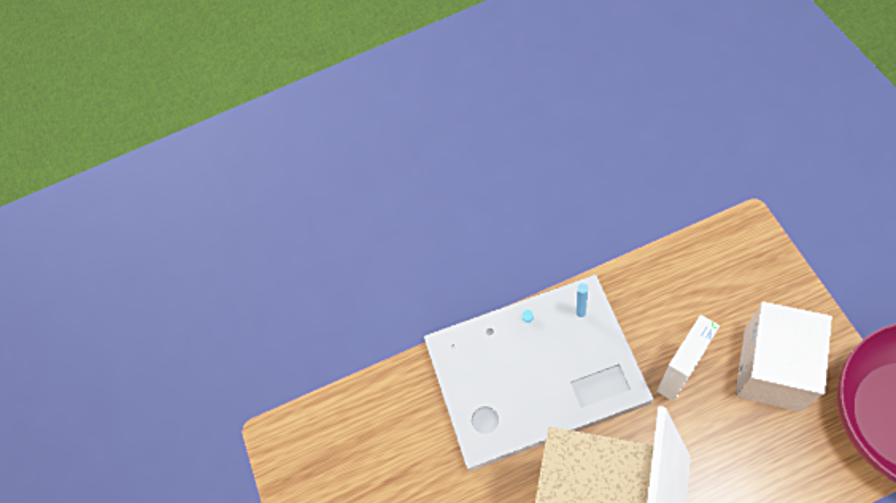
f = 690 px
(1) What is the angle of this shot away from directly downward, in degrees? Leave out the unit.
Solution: 28
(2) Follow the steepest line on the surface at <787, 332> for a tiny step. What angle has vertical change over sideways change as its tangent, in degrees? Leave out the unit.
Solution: 0
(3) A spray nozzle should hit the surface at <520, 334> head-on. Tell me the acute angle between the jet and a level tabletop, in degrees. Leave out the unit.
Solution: 90
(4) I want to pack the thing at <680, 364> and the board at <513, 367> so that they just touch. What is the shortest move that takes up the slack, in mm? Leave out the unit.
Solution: 10
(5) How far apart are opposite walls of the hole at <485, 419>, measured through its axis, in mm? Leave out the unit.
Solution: 26
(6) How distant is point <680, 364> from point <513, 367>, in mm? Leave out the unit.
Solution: 157
